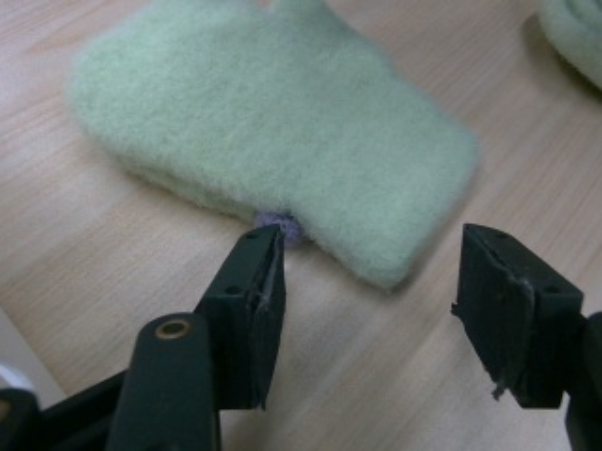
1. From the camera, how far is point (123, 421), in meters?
Around 0.050 meters
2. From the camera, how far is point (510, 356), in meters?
Around 0.071 meters
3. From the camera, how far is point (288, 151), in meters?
Around 0.114 meters
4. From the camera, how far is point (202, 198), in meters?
Around 0.121 meters
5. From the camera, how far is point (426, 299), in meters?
Around 0.116 meters
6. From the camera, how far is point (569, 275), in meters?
Around 0.120 meters
